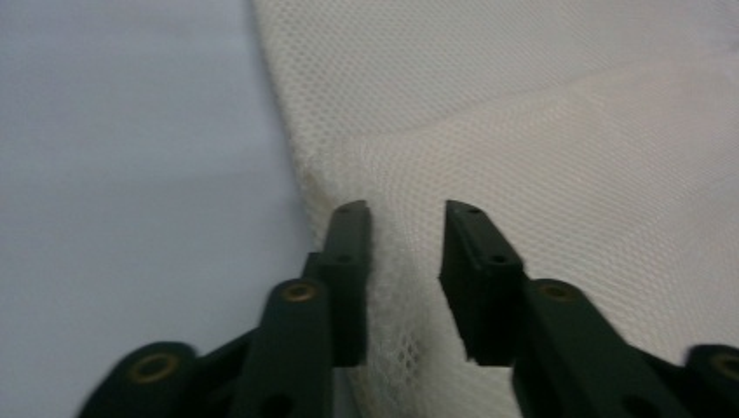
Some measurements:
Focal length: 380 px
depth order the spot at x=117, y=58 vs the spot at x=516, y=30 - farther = spot at x=516, y=30
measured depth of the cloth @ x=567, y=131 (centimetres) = 20.6
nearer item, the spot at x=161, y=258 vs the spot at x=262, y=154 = spot at x=161, y=258
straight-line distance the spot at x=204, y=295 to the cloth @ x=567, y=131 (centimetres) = 19.5
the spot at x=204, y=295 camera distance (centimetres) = 12.8
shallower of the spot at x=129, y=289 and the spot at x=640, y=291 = spot at x=129, y=289
